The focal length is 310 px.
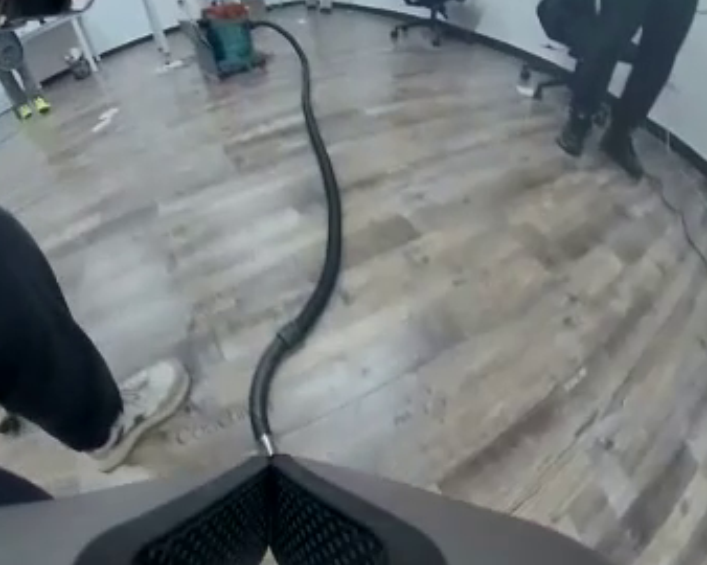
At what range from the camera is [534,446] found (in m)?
0.555

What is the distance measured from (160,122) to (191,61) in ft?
4.172

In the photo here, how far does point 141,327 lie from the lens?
2.080 feet

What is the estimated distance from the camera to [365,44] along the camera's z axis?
2.153 meters

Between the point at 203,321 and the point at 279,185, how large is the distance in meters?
0.526

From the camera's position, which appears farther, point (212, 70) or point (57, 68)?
point (57, 68)

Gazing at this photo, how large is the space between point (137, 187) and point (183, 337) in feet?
2.412

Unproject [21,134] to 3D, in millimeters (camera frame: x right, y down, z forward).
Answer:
(-2529, -1287, 1535)

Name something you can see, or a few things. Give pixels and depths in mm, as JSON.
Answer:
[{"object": "black vacuum cleaner hose", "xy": [333, 214], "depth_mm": 880}]

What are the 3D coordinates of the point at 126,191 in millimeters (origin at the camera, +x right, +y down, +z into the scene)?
(-824, -362, 965)

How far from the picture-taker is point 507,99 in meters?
1.564

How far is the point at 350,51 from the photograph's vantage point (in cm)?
202.6

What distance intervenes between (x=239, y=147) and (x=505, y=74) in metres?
1.818

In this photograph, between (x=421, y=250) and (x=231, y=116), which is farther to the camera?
(x=231, y=116)

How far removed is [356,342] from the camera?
66.3cm

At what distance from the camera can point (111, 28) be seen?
8.777 ft

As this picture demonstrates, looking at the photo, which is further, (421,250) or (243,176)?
(243,176)

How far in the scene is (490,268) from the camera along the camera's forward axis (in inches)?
32.06
